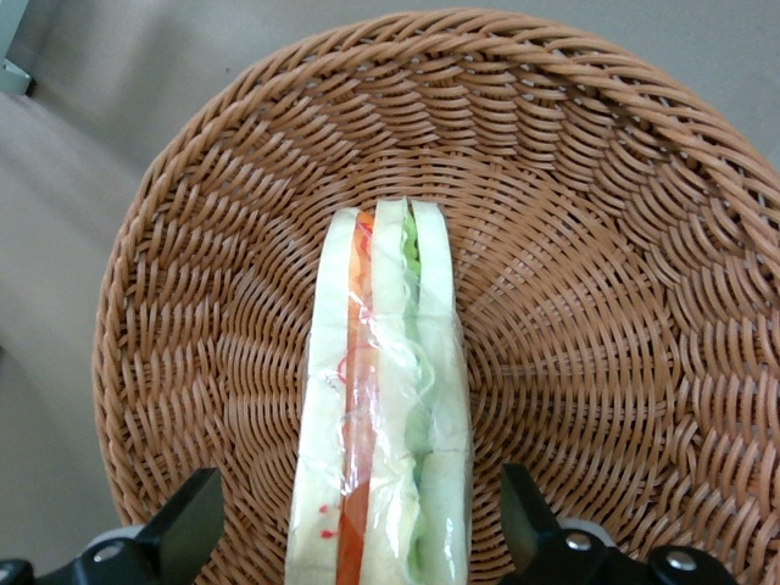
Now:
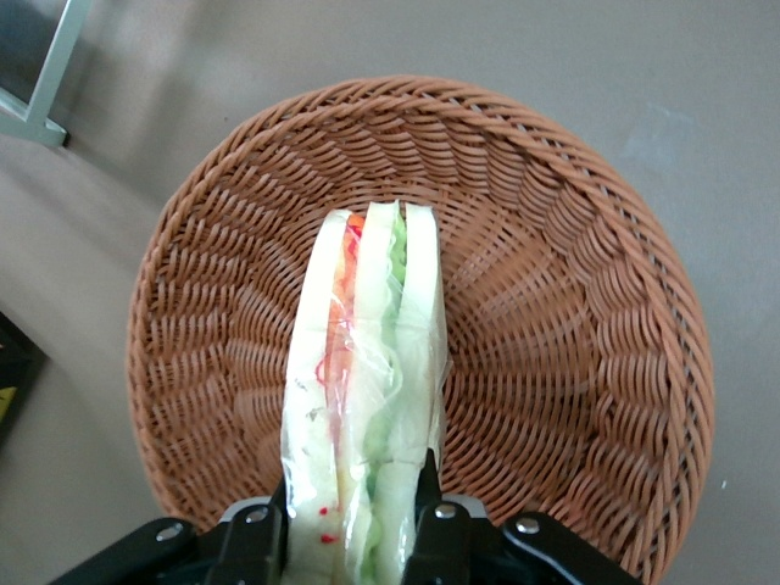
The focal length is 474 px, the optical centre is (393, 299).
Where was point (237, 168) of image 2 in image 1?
[243, 122]
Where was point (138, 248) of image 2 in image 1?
[114, 220]
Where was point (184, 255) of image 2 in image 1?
[172, 229]
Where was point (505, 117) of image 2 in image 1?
[598, 66]
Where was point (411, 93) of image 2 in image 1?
[476, 31]
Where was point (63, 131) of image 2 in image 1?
[27, 76]
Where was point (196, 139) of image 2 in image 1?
[190, 93]
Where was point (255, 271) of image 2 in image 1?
[257, 253]
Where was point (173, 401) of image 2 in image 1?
[150, 408]
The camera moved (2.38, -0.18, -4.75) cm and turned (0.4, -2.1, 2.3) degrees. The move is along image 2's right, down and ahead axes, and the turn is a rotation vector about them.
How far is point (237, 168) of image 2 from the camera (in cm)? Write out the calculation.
In image 1: (243, 122)
Lens distortion: small
Without the rotation = (243, 122) rotated by (-0.4, 2.1, -2.3) degrees = (255, 133)
Shift in y = 133 - 168 = -35 px
Pixels from centre = 133 - 299 = -166 px
Depth = (focal length × move down - pixels from centre × move ahead) / shift = (474 × (-0.18) - (-166) × (-4.75)) / (-35) = (-85.32 - 788.5) / (-35) = -873.82 / (-35) = 25.0 cm
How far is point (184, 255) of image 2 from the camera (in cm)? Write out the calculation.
In image 1: (172, 229)
Lens distortion: small
Without the rotation = (172, 229) rotated by (-0.4, 2.1, -2.3) degrees = (190, 242)
Shift in y = 242 - 255 = -13 px
Pixels from centre = 242 - 299 = -57 px
Depth = (focal length × move down - pixels from centre × move ahead) / shift = (474 × (-0.18) - (-57) × (-4.75)) / (-13) = (-85.32 - 270.75) / (-13) = -356.07 / (-13) = 27.4 cm
